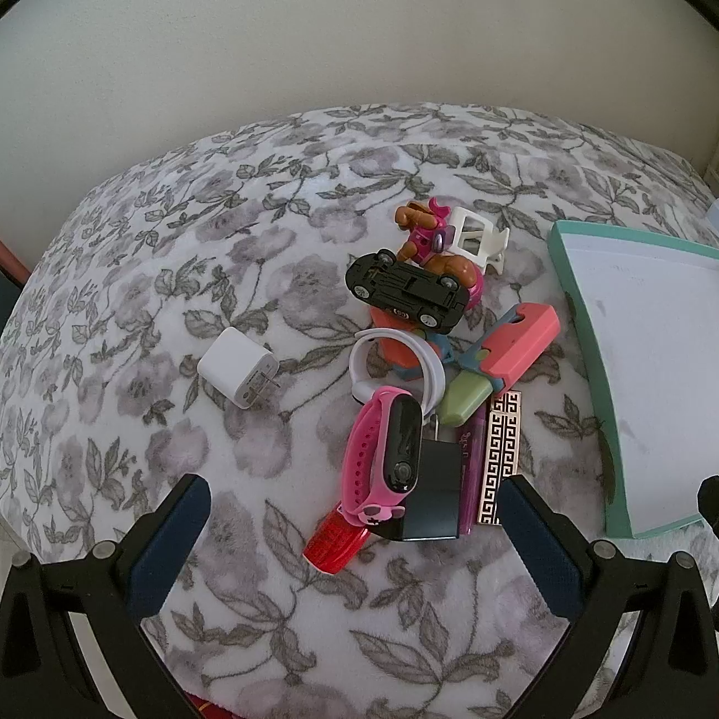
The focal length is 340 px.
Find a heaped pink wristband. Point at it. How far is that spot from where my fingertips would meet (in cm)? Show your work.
Where the fingertips would meet: pixel (350, 468), depth ≈ 13.1 cm
Heaped pink wristband: pixel (379, 475), depth ≈ 13.6 cm
Forward = object depth - fingertip depth = 13.6 - 13.1 = 0.5 cm
Right of the fingertips ≈ 1.2 cm
Down from the fingertips ≈ 0.4 cm
Straight-line distance = √(forward² + right² + down²) = √(0.5² + 1.2² + 0.4²) = 1.4 cm
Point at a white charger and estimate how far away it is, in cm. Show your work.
Pixel: (237, 365)
Edges: (219, 391), (259, 344)
Apparent size = √((259 - 219)² + (391 - 344)²) = 62 px
Physical size ≈ 4.1 cm
Depth = focal length · physical size / apparent size = 340 · 4.1 / 62 = 22.5 cm
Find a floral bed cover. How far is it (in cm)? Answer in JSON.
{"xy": [243, 228], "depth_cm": 30.7}
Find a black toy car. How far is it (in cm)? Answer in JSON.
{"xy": [425, 298], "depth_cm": 18.4}
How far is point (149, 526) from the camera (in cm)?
7.3
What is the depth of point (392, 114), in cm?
36.8
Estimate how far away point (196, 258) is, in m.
0.303
